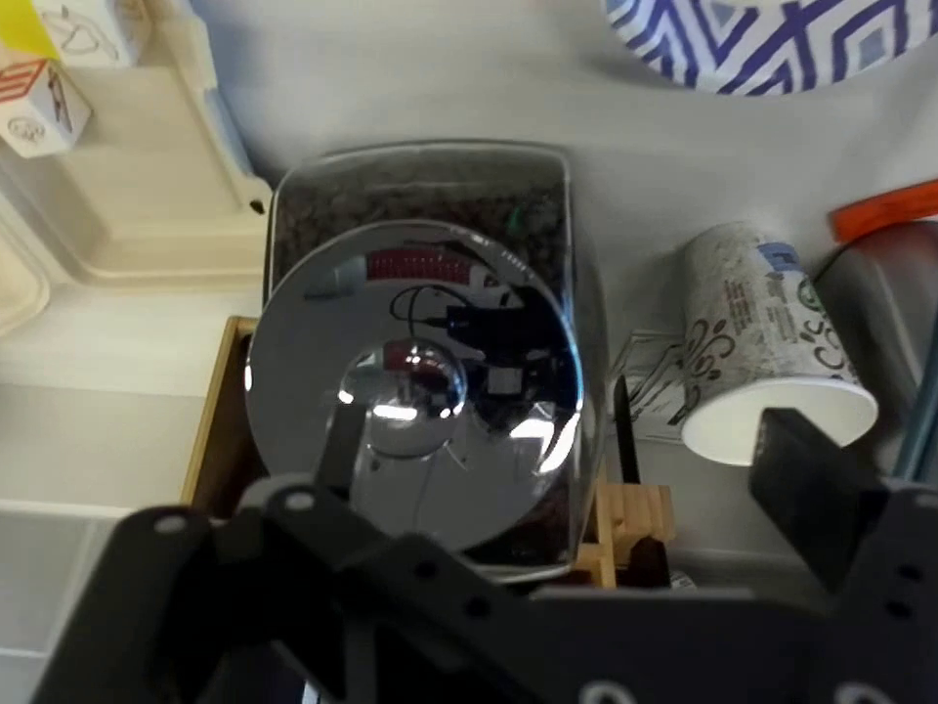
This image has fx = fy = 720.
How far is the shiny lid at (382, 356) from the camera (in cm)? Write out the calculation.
Actual size ≈ 13.0 cm
Endpoints: (271, 299), (572, 454)
Apparent size = √((572 - 271)² + (454 - 299)²) = 339 px
Distance = focal length × actual size / apparent size = 720 × 13.0 / 339 = 27.6 cm
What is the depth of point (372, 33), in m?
0.315
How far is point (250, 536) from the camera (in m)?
0.112
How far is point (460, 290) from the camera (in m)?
0.264
